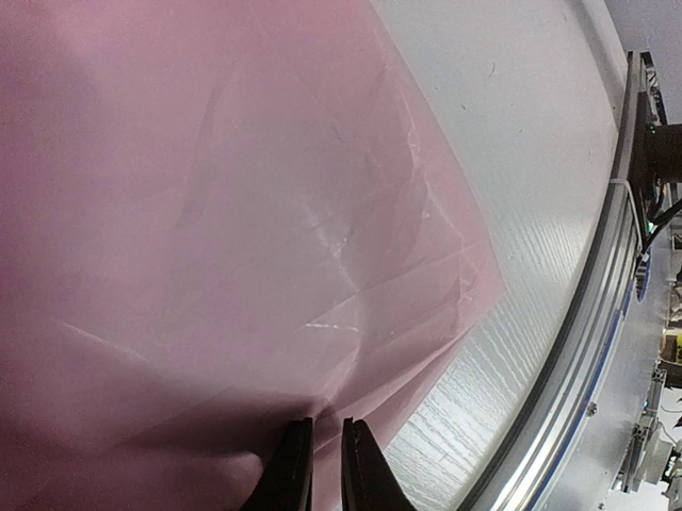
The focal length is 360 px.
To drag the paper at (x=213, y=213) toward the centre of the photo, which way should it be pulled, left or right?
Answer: Right.
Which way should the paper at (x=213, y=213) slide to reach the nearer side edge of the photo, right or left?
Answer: Left.
